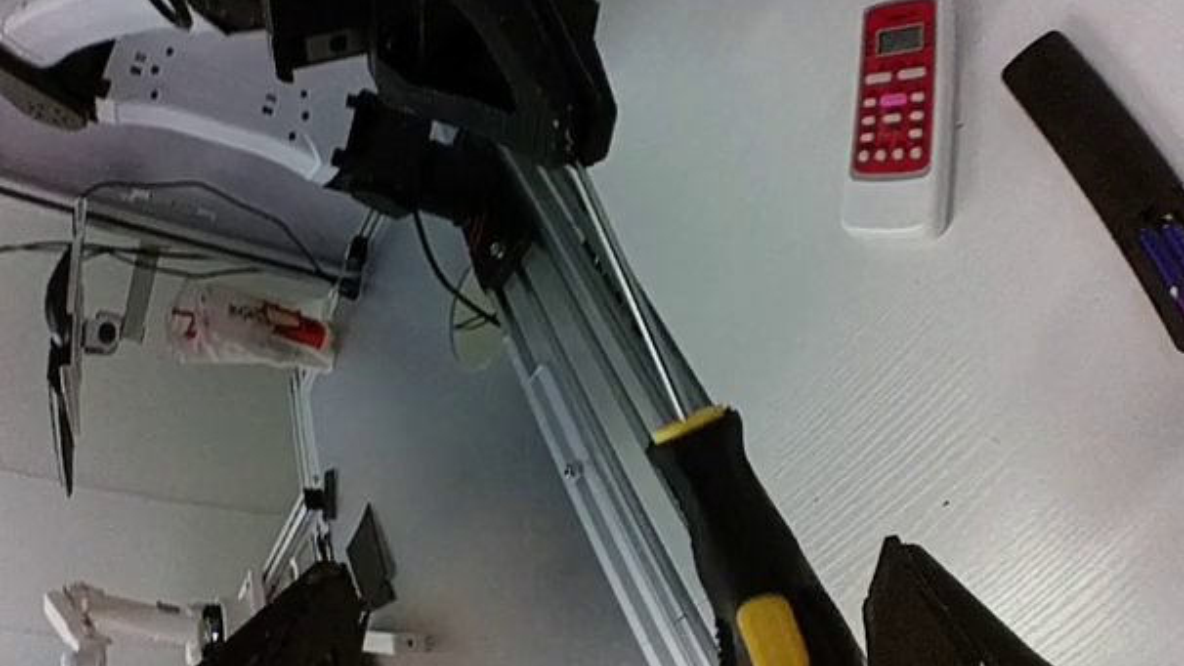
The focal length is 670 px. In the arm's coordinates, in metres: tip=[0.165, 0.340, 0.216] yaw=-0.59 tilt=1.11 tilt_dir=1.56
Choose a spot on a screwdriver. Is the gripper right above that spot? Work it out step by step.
Screwdriver: at (792, 661)
Going straight down, the gripper lands at: (713, 587)
Offset right in the picture ≈ 0.011 m
Offset up in the picture ≈ -0.014 m
Picture right, in the arm's axes = (cos(yaw), sin(yaw)) = (cos(-0.59), sin(-0.59)) = (0.831, -0.556)
Picture up, in the arm's axes = (-sin(yaw), cos(yaw)) = (0.556, 0.831)
Move = offset right * picture right + offset up * picture up = 0.011 * (0.831, -0.556) + (-0.014) * (0.556, 0.831) = (0.001, -0.018) m
Target = tip + move = (0.165, 0.340) + (0.001, -0.018) = (0.166, 0.322) m
Length of the move = sqrt(0.001^2 + (-0.018)^2) = 0.018 m
Lined up (within 0.02 m)? 0.018 < 0.02, so yes
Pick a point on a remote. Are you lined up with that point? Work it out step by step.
Remote: at (895, 196)
Going straight down, the gripper lands at: (713, 587)
Offset right in the picture ≈ -0.023 m (measured in the arm's xy plane; from this camera angle, the point appears right of the landing spot)
Offset up in the picture ≈ 0.149 m
Picture right, in the arm's axes = (cos(yaw), sin(yaw)) = (cos(-0.59), sin(-0.59)) = (0.831, -0.556)
Picture up, in the arm's axes = (-sin(yaw), cos(yaw)) = (0.556, 0.831)
Move = offset right * picture right + offset up * picture up = -0.023 * (0.831, -0.556) + 0.149 * (0.556, 0.831) = (0.064, 0.137) m
Target = tip + move = (0.165, 0.340) + (0.064, 0.137) = (0.229, 0.477) m
Length of the move = sqrt(0.064^2 + 0.137^2) = 0.151 m
Lined up (within 0.02 m)? 0.151 >= 0.02, so no
